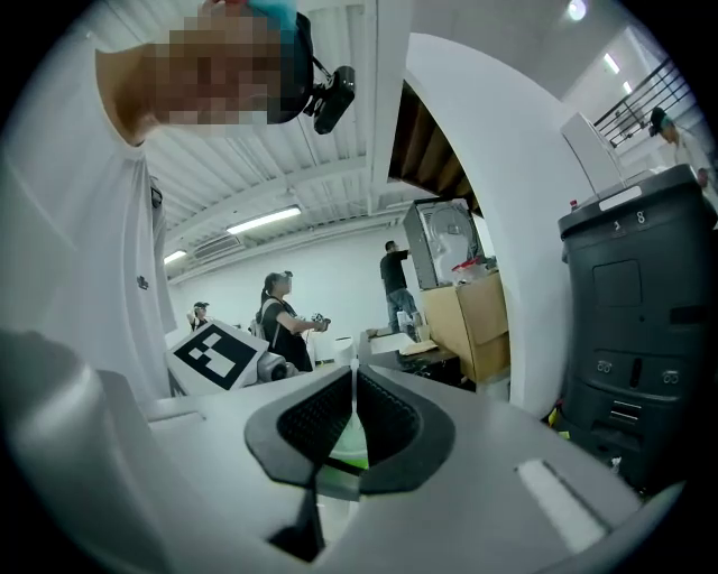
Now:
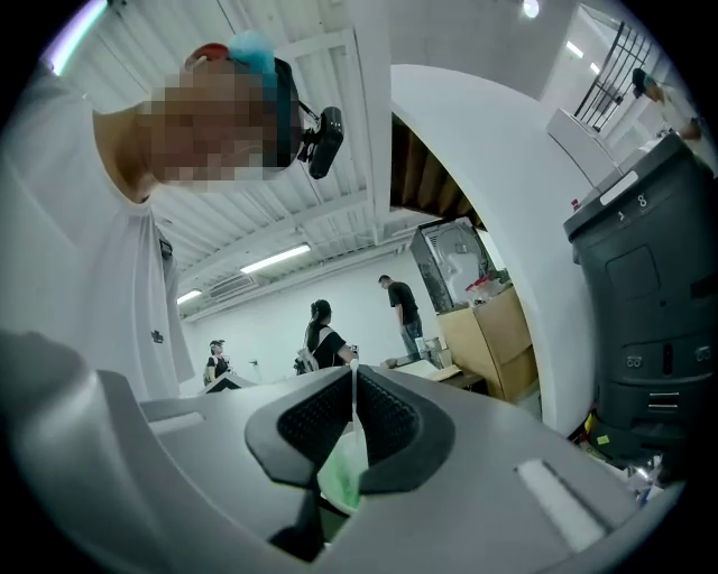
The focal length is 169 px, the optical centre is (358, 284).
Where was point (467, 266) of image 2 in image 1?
[456, 247]
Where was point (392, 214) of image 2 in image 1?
[389, 185]
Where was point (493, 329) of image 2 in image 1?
[472, 310]
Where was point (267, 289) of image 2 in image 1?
[254, 252]
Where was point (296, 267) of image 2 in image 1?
[285, 231]
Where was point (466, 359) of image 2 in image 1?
[443, 336]
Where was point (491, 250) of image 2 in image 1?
[483, 236]
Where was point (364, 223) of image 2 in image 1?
[359, 191]
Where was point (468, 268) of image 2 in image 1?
[457, 249]
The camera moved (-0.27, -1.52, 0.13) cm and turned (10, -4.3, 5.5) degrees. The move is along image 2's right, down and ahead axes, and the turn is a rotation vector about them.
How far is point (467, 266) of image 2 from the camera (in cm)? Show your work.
In image 1: (456, 247)
Lens distortion: too large to triangulate
Depth: about 133.5 cm
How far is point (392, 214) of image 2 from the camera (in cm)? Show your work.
In image 1: (389, 185)
Lens distortion: too large to triangulate
Depth: about 234.7 cm
